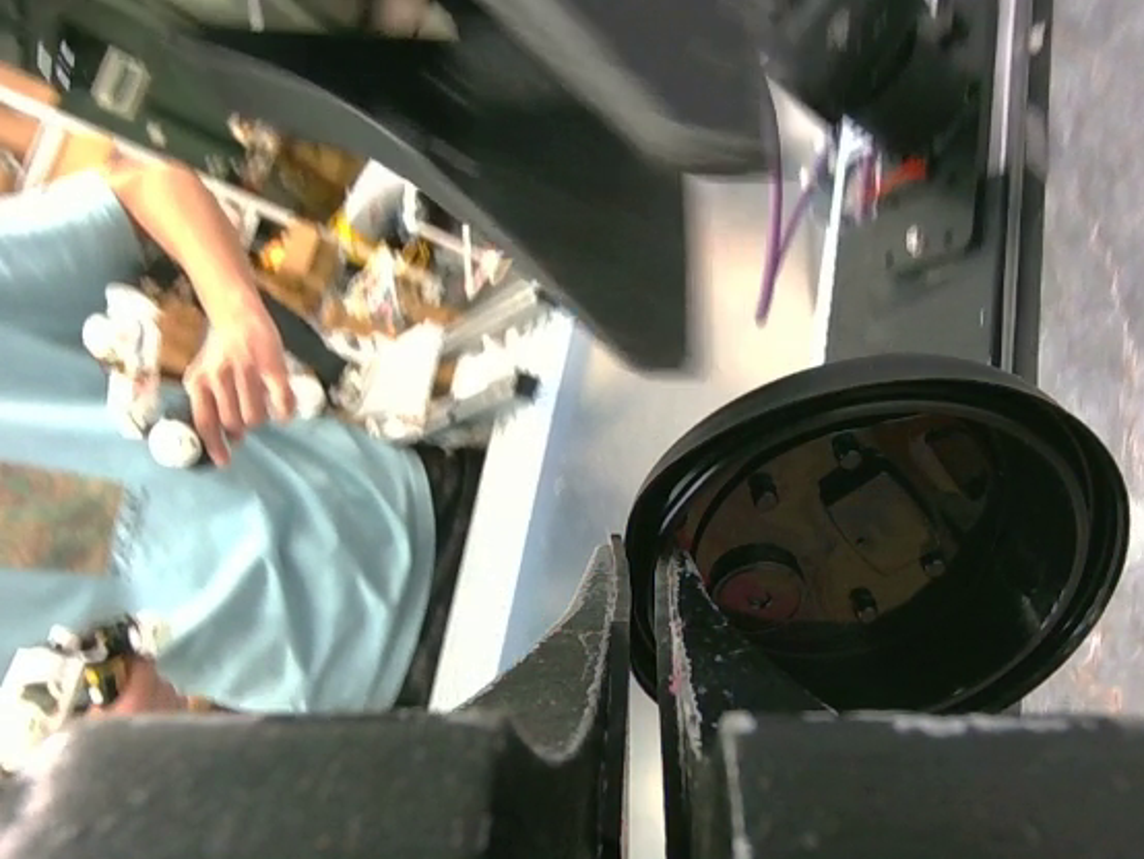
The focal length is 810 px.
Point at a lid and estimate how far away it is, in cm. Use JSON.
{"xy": [901, 523], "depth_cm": 16.0}
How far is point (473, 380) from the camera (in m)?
0.961
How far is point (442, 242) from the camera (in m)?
3.721
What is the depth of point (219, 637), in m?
0.918
